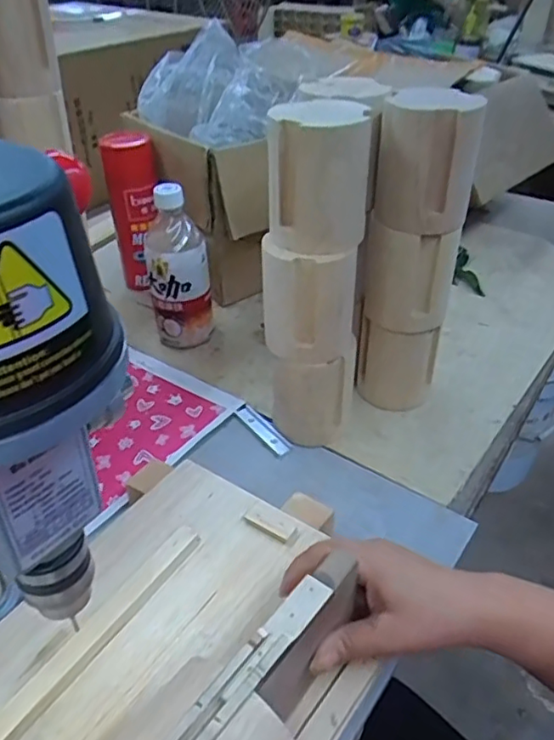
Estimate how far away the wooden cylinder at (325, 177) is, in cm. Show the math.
Opposite edges: (317, 99), (317, 255)
Actual size ≈ 12.5 cm
Size in pixels = 255 − 99 = 156 px
Focal length ≈ 590 px
Depth = focal length × actual size / size in pixels = 590 × 12.5 / 156 = 47.3 cm
